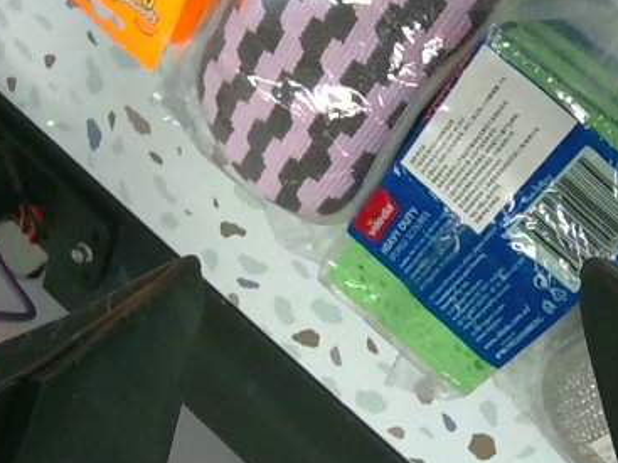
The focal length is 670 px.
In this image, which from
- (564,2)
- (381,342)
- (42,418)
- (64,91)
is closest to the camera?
(42,418)

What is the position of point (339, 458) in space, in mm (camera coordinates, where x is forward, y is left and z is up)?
(406, -19, -136)

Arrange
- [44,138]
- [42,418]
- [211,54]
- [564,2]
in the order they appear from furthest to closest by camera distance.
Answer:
1. [44,138]
2. [211,54]
3. [564,2]
4. [42,418]

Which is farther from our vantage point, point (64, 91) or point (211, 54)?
point (64, 91)

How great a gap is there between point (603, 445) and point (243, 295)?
22.6 centimetres

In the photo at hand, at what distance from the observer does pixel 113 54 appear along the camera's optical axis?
0.37 metres

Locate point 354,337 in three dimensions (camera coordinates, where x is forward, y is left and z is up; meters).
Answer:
(0.357, -0.025, -0.056)

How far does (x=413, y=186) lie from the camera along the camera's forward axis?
8.46 inches

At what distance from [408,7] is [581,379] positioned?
0.14m

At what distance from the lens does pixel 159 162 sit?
1.271ft

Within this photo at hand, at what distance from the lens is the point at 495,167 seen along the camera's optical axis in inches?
7.67

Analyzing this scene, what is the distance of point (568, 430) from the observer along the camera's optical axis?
0.775ft

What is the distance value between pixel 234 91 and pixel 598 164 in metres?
0.14

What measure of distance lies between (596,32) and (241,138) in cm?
13.6

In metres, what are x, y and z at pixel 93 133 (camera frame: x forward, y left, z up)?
(0.412, 0.127, 0.059)

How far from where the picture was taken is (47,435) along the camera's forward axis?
0.297 feet

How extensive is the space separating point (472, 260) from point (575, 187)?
44mm

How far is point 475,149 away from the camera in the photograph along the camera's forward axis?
0.645 ft

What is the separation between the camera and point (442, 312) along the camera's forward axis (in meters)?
0.23

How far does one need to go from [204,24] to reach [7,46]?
0.22 metres

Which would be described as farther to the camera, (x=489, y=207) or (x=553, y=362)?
(x=553, y=362)

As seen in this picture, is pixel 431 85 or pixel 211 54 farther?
pixel 211 54

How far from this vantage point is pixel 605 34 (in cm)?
18.5
